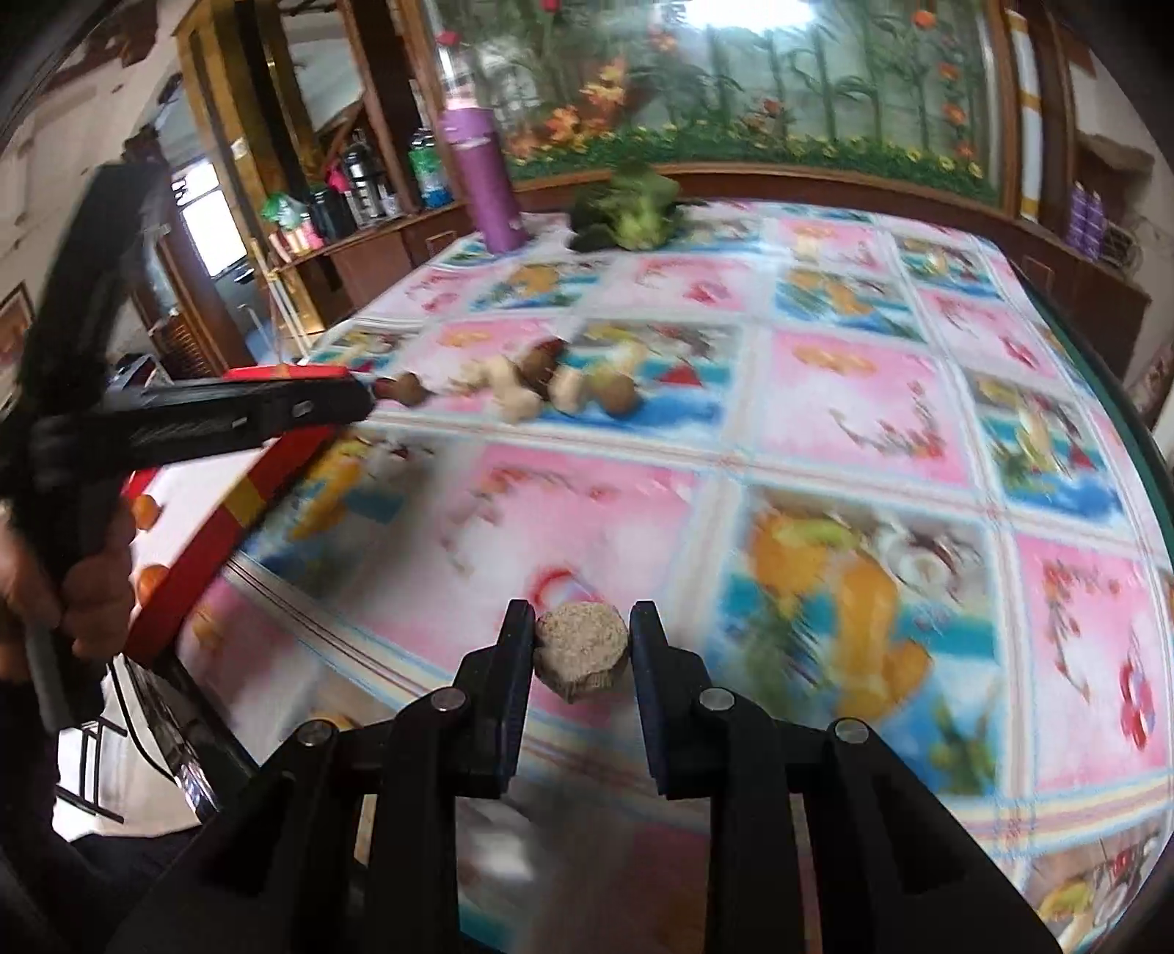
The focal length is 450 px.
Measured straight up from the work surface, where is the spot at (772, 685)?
approx. 0.000 metres

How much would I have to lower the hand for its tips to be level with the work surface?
approx. 0.032 metres

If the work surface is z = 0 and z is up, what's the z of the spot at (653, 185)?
approx. 0.075 metres

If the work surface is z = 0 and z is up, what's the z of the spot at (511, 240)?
approx. 0.016 metres

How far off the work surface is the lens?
approx. 0.150 metres

